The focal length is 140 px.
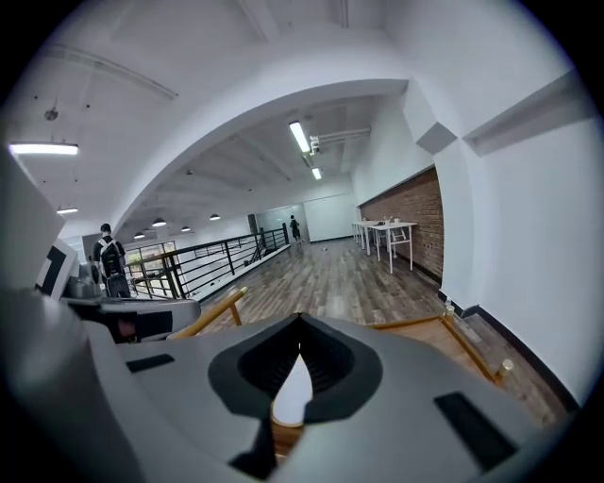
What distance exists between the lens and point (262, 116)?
1.101 meters

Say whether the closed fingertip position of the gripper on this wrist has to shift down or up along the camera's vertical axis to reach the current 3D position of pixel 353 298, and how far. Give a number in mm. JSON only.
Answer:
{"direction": "down", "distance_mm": 601}

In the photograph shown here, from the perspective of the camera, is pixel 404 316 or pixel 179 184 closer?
pixel 404 316

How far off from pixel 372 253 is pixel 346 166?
3458 millimetres

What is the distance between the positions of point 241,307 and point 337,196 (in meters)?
4.774

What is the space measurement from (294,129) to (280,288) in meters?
2.950

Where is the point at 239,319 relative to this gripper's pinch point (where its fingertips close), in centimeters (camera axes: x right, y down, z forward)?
(-20.2, 19.7, 33.2)

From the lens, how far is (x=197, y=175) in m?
3.141

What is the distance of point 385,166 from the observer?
87.68 inches

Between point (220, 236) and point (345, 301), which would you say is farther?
point (220, 236)

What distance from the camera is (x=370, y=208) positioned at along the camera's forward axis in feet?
13.818

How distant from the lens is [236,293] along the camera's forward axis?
46.2 centimetres

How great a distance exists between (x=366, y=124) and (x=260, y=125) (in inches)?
87.80

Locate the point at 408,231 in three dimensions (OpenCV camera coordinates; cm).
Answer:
(178.4, -24.4, 203.8)

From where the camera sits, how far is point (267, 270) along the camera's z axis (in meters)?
3.662

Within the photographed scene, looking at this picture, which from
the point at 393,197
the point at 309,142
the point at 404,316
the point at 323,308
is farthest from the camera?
the point at 309,142

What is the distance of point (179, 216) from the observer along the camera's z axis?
4.515 metres

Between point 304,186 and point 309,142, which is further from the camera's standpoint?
point 304,186

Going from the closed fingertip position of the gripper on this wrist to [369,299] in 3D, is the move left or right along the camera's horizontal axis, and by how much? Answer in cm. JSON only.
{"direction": "right", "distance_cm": 83.7}

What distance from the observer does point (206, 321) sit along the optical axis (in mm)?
313

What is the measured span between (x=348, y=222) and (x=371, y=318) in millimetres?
4437

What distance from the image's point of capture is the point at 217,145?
2342 millimetres

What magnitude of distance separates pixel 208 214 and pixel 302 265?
401.9cm

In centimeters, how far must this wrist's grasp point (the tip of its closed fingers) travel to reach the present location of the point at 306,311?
165.6

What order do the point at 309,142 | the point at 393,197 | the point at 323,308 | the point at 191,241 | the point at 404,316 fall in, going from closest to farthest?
the point at 404,316, the point at 323,308, the point at 393,197, the point at 309,142, the point at 191,241

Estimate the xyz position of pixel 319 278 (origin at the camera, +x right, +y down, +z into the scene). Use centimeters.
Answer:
(34.3, 58.3, 251.7)

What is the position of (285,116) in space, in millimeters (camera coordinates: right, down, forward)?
(-265, -2332, 2044)
